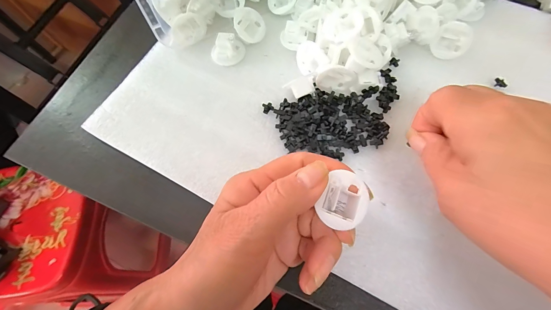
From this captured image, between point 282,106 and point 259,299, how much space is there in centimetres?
15.2

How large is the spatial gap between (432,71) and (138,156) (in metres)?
0.274

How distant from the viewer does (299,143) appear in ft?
0.762

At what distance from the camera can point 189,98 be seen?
25.8 cm

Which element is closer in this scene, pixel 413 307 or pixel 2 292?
pixel 413 307

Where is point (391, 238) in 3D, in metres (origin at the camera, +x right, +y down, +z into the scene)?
(0.085, 0.061, 0.204)

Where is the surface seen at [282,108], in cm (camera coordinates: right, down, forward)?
(0.7, -4.1, 24.6)

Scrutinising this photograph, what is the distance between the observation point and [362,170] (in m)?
0.226

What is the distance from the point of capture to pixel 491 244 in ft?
0.418

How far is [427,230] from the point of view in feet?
0.671

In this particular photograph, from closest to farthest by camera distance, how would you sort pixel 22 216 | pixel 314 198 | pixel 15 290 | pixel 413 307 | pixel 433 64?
pixel 314 198
pixel 413 307
pixel 433 64
pixel 15 290
pixel 22 216

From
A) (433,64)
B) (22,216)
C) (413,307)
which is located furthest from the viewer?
(22,216)

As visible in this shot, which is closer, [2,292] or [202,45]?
[202,45]

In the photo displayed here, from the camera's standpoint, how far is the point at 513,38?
0.266 metres

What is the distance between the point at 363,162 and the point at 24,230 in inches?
26.69

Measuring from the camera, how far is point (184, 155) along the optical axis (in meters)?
0.237

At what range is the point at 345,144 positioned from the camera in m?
0.231

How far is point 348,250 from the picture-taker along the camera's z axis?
7.88 inches

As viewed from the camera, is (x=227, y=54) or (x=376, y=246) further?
(x=227, y=54)

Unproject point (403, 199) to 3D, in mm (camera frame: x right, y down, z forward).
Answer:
(98, 34, 214)

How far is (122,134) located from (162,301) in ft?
0.507

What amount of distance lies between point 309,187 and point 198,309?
0.301 ft

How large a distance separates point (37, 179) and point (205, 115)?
1.868 ft
